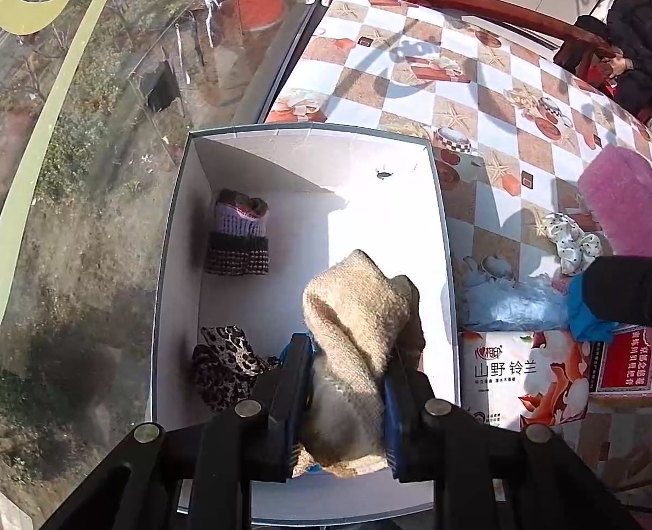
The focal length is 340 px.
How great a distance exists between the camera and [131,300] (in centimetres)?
100.8

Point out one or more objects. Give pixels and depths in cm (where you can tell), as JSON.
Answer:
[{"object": "tissue pack", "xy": [524, 384], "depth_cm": 23.7}, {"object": "leopard-print cloth", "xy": [225, 368], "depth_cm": 23.9}, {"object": "red carton", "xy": [639, 362]}, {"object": "white box", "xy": [436, 225], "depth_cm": 25.0}, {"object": "beige knitted cloth", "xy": [357, 319], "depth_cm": 10.0}, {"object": "dark coat", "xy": [650, 33]}]

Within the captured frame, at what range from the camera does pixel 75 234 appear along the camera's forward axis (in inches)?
41.51

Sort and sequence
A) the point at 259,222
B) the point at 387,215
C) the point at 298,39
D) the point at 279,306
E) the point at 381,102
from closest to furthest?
1. the point at 259,222
2. the point at 279,306
3. the point at 387,215
4. the point at 381,102
5. the point at 298,39

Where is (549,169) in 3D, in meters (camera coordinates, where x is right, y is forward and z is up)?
(0.316, 0.389, 0.136)

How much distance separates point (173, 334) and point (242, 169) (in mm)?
165

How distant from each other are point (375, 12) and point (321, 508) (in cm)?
66.2

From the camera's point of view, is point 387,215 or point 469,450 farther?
point 387,215

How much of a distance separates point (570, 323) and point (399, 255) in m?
0.189

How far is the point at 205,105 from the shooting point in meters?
1.048

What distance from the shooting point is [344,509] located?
0.612 feet

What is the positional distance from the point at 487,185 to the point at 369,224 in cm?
16.6

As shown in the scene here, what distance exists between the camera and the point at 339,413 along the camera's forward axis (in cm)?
8.7

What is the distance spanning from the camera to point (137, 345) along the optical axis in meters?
0.972

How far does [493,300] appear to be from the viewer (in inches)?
11.02

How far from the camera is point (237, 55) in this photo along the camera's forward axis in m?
1.120

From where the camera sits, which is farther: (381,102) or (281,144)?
(381,102)

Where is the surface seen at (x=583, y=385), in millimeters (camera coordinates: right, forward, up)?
(245, 238, -118)
